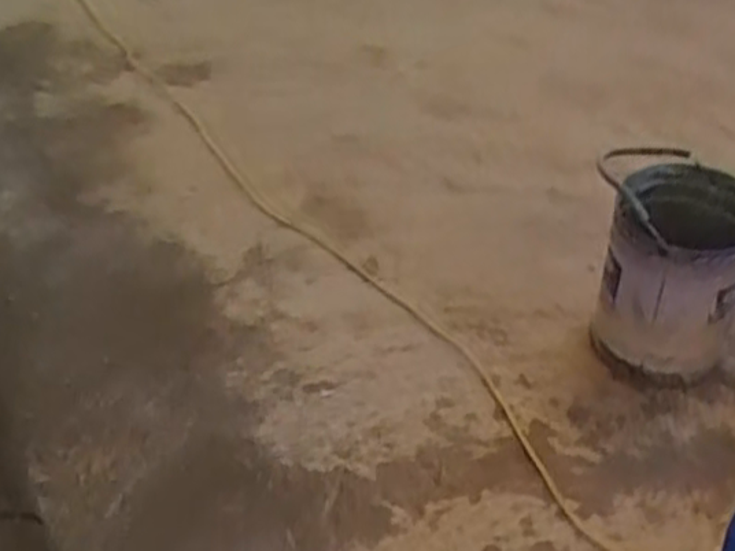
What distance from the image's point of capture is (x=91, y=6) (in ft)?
6.730

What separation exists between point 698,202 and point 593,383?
0.405m

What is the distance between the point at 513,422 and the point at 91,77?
49.24 inches

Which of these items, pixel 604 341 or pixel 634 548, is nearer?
pixel 634 548

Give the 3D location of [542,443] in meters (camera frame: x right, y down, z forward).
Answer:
(0.317, 0.305, 1.623)

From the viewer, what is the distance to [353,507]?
4.999 feet

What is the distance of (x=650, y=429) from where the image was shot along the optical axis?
163.7cm

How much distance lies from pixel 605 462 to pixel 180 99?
3.860ft

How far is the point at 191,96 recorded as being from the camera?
1.981 metres

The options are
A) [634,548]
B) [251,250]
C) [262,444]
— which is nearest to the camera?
[634,548]

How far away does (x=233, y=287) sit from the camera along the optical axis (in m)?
1.864

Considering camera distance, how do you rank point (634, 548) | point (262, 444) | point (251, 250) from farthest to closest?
point (251, 250)
point (262, 444)
point (634, 548)

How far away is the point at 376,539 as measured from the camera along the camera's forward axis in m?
1.478

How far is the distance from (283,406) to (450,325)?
40.2cm

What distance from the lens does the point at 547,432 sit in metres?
1.644

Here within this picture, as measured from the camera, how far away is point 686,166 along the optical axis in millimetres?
1697

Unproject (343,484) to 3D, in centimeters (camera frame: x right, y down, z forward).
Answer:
(-4.1, 36.2, 155.6)

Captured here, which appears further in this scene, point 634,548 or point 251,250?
point 251,250

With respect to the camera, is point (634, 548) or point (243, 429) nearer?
point (634, 548)

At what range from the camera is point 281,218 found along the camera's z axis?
6.609 feet

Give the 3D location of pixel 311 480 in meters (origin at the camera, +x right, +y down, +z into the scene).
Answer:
(-0.096, 0.355, 1.558)

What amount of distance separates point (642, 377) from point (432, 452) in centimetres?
44.8

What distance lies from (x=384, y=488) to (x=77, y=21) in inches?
51.79
